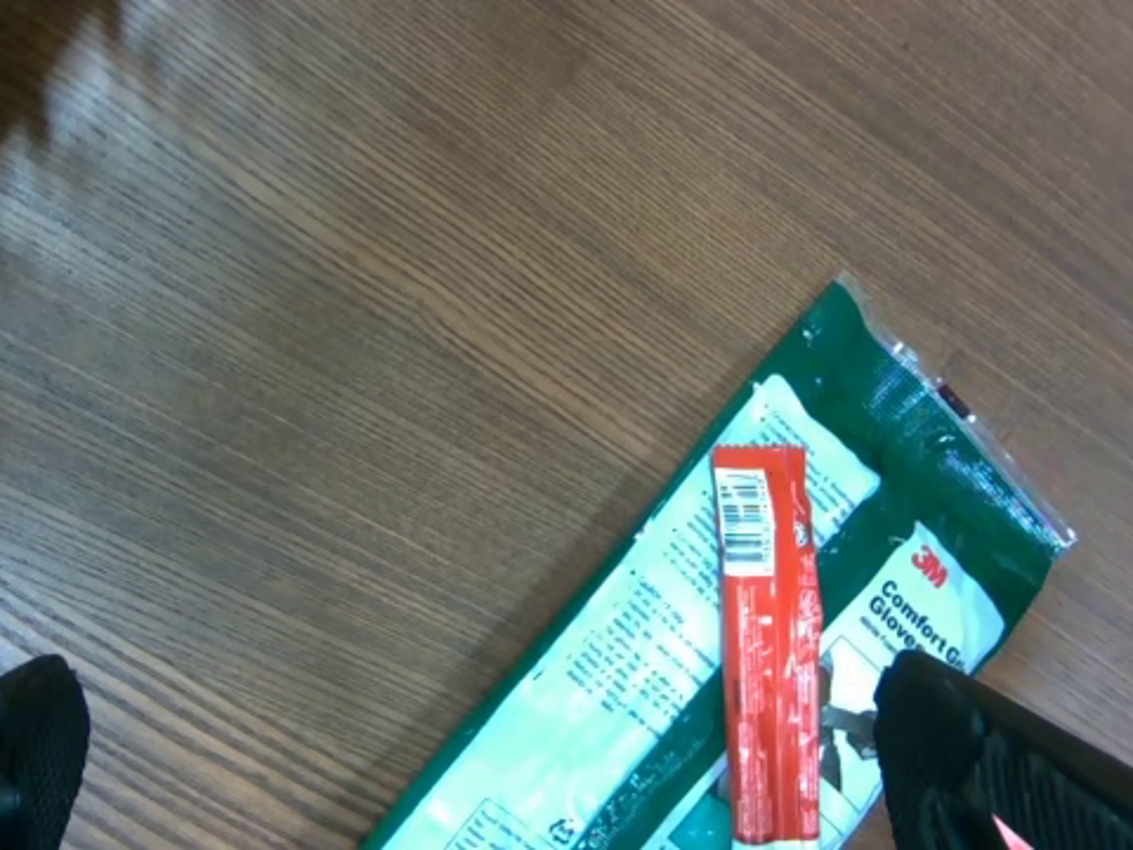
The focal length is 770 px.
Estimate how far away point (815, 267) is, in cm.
25.7
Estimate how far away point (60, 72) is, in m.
0.208
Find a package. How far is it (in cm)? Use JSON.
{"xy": [581, 763], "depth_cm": 23.2}
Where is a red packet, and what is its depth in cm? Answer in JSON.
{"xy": [770, 582], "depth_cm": 22.8}
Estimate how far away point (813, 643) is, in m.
0.231
